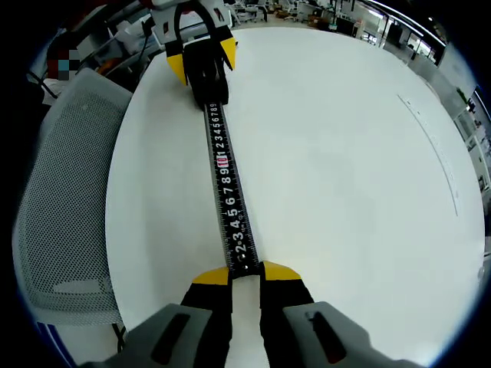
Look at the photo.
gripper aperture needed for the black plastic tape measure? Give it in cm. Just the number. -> 2.3
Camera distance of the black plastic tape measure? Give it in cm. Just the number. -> 11.7
